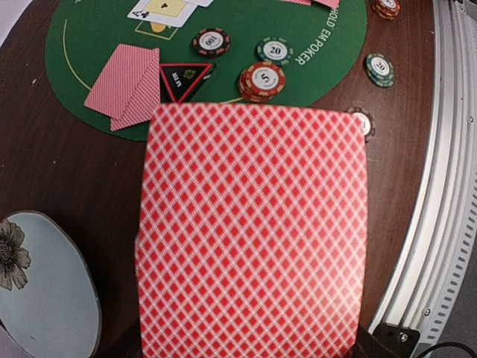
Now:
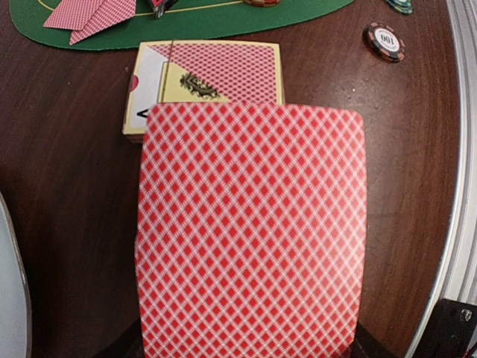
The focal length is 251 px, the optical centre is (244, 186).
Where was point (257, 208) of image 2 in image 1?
moved
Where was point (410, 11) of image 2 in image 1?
[391, 83]
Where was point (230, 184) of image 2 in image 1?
moved
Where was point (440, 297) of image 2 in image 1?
[381, 321]
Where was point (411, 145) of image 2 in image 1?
hidden
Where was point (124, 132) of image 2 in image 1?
hidden
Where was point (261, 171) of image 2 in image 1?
moved
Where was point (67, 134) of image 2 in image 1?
[120, 205]
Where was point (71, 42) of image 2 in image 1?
[111, 128]
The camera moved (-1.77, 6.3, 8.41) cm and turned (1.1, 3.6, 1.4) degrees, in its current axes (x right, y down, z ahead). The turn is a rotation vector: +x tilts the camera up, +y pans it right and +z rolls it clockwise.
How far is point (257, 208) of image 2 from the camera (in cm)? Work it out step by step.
Match in image 1: it moved, so can't triangulate
Depth ≈ 6.3 cm
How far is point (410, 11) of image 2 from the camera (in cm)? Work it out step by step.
Match in image 1: (391, 83)
Lens distortion: too large to triangulate
Depth ≈ 18.4 cm
